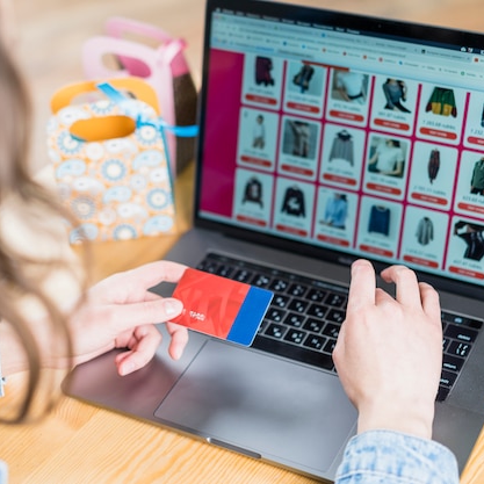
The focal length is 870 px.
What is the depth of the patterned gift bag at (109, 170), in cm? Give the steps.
Edges: (114, 78), (114, 240)
Actual size ≈ 21.7 cm
Apparent size = 240 - 78 = 162 px
Depth = focal length · actual size / apparent size = 870 · 21.7 / 162 = 116.5 cm
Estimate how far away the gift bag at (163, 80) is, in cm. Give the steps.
Edges: (86, 41), (193, 158)
Actual size ≈ 22.9 cm
Apparent size = √((193 - 86)² + (158 - 41)²) = 159 px
Depth = focal length · actual size / apparent size = 870 · 22.9 / 159 = 125.3 cm
